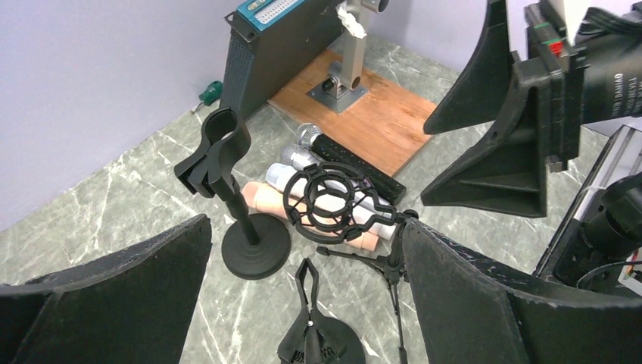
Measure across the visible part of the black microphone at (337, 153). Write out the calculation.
Actual size ~ 22.8 cm
Edges: (297, 128), (403, 196)
Size in pixels = sqrt((403 - 297)**2 + (196 - 128)**2) = 126 px
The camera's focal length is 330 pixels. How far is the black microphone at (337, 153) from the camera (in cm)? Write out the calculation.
Depth = focal length * actual size / size in pixels = 330 * 22.8 / 126 = 59.7 cm
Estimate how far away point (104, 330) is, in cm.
7.5
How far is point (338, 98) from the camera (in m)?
0.68
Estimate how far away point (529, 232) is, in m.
0.52
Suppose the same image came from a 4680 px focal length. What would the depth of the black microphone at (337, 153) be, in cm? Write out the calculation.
Depth = focal length * actual size / size in pixels = 4680 * 22.8 / 126 = 846.9 cm
